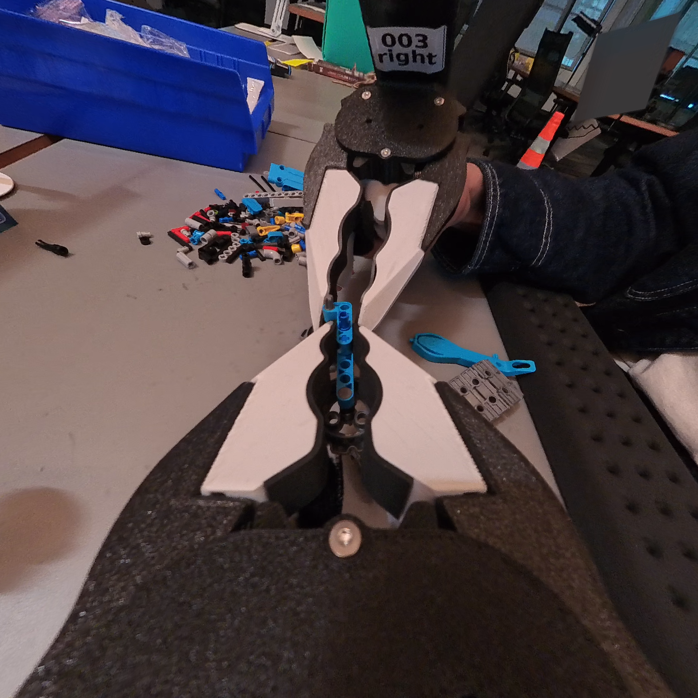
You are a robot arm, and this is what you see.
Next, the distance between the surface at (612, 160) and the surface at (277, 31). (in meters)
3.136
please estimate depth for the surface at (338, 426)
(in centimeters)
13.6
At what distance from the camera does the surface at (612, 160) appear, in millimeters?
2684
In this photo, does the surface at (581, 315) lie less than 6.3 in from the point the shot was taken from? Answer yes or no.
No.
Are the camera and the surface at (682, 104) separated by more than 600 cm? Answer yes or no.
No.
